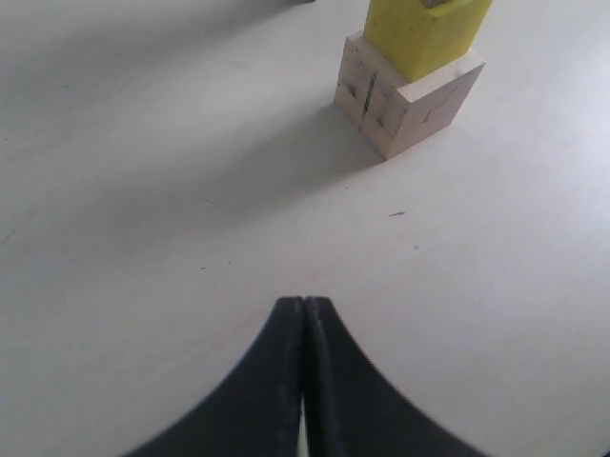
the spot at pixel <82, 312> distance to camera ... 33.9 cm
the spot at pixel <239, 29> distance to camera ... 47.6 cm
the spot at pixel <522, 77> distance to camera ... 47.3 cm
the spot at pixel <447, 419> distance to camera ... 32.5 cm
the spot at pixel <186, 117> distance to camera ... 42.2 cm
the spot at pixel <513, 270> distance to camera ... 37.8 cm
